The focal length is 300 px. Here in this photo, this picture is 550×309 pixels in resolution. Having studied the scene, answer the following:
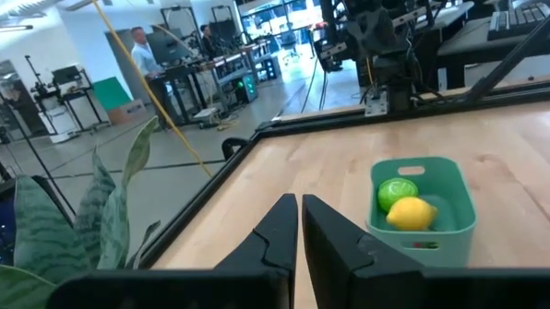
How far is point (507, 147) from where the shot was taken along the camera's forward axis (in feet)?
1.562

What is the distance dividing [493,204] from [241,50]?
4810mm

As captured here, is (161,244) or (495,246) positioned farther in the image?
(161,244)

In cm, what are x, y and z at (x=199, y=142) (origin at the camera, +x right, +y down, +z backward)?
(-101.1, -16.1, -400.9)

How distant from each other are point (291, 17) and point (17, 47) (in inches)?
173.87

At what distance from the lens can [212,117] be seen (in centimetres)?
455.3

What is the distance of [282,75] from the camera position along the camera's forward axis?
16.814 feet

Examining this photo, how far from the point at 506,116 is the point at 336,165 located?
1.119ft

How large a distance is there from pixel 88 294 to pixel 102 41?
6530 mm

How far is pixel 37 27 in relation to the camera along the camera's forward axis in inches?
190.29

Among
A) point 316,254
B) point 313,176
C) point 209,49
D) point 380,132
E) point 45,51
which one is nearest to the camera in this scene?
point 316,254

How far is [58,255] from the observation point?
18.4 centimetres

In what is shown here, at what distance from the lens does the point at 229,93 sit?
484.0cm

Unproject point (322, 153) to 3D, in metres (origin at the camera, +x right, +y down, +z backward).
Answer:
(0.100, -0.002, -0.634)

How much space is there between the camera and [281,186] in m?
0.547

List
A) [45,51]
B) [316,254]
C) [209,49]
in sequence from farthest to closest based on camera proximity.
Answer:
1. [45,51]
2. [209,49]
3. [316,254]

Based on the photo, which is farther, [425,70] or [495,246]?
[425,70]

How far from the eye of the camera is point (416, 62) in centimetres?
64.8

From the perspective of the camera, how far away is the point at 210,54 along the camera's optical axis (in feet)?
15.152

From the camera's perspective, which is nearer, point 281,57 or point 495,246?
point 495,246

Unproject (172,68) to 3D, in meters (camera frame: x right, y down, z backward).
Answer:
(-1.479, -1.233, -4.283)

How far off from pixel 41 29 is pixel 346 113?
605.2 cm

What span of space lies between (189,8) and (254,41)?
1190mm
